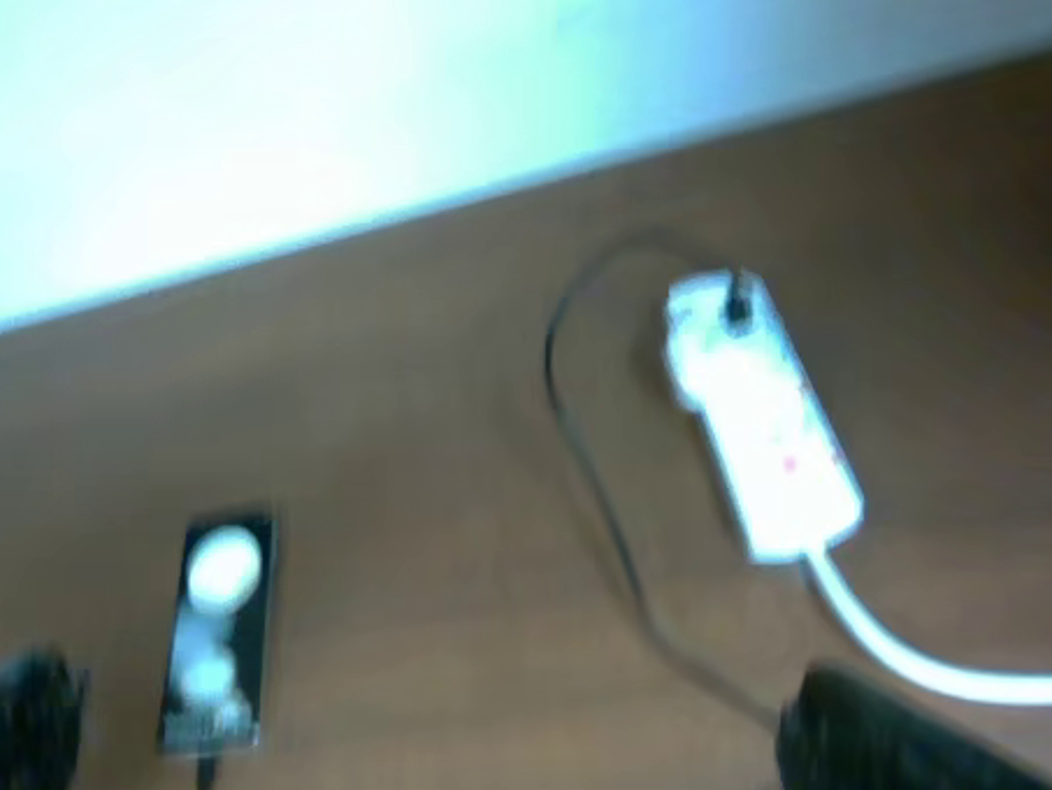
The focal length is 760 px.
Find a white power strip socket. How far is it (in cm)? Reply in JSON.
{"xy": [741, 384], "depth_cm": 47.2}
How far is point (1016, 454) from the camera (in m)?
0.437
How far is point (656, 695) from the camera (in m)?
0.410
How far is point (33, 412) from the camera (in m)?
0.682
